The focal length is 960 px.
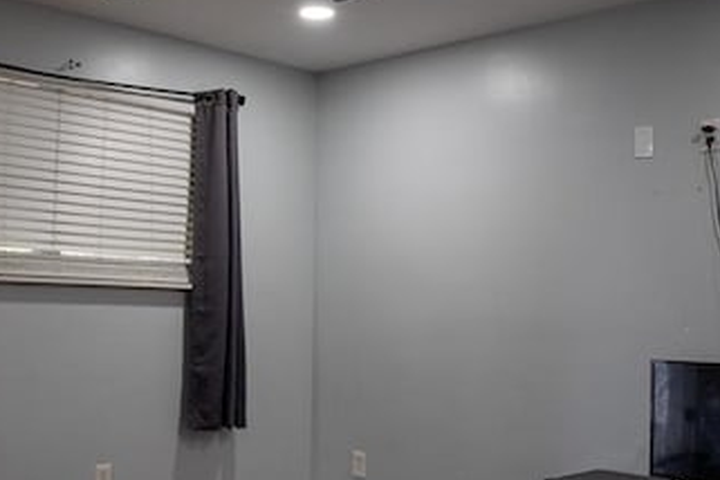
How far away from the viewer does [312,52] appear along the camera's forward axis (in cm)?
495

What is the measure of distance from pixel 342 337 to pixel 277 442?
0.65 m

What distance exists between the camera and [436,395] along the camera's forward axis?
4.73 meters

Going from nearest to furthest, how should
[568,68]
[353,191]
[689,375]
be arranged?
[689,375] → [568,68] → [353,191]

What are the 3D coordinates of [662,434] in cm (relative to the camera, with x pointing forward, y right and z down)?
(370, 112, 72)

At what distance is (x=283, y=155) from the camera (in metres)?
5.19

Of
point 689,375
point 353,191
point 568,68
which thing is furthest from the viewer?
point 353,191

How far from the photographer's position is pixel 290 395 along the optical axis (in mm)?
5146

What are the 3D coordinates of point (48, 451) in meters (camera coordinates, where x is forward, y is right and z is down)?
(4.10, -1.36, 0.93)

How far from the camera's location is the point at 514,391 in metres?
4.45

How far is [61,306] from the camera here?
4190 millimetres

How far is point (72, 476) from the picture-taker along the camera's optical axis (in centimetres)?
418

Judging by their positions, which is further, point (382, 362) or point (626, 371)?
point (382, 362)

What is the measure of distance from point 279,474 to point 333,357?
2.22ft

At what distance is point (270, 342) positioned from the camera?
5.05 meters

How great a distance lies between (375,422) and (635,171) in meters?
1.83

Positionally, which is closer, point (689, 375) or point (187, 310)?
point (689, 375)

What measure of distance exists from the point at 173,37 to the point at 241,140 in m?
0.64

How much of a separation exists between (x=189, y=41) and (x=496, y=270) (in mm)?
1875

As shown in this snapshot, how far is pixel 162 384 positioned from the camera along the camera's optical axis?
4541mm

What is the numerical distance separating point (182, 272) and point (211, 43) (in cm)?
116

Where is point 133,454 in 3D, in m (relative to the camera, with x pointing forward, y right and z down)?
(4.40, -1.06, 1.00)

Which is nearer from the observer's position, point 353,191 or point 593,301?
point 593,301
